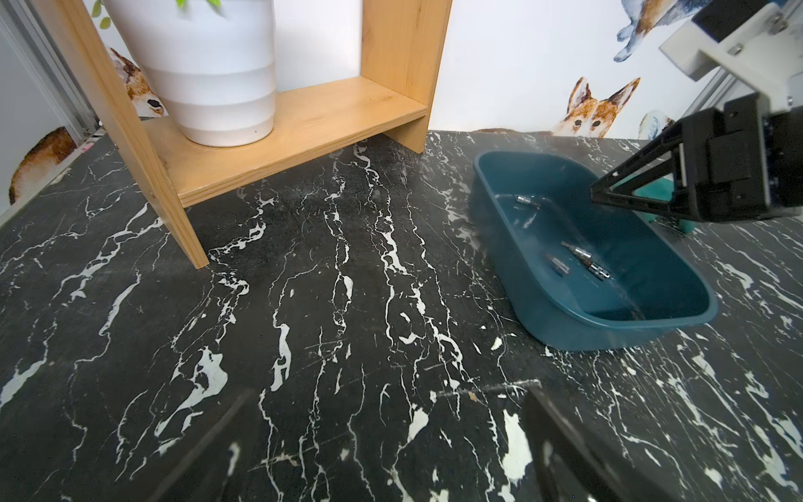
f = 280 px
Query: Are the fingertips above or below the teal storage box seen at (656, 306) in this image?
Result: The fingertips appear below the teal storage box seen at (656, 306) in the image.
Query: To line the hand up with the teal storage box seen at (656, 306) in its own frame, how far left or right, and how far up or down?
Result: Shift 25.9 cm to the right and 8.6 cm down.
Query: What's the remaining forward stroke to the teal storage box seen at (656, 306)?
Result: 15.7 cm or so.
